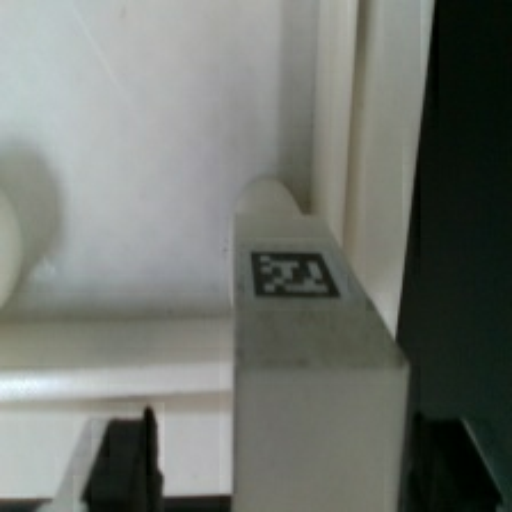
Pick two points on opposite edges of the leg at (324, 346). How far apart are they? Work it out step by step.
True size ≈ 3.2 cm
Opposite edges: (234, 346), (396, 346)
Size in pixels = 396 - 234 = 162 px
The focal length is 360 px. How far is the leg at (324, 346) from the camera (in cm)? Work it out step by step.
Distance = focal length × true size / size in pixels = 360 × 3.2 / 162 = 7.1 cm
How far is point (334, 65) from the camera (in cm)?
13.3
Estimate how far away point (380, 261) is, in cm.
13.7
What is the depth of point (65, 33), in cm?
13.6
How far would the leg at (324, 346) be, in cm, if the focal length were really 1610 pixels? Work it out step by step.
Distance = focal length × true size / size in pixels = 1610 × 3.2 / 162 = 31.8 cm
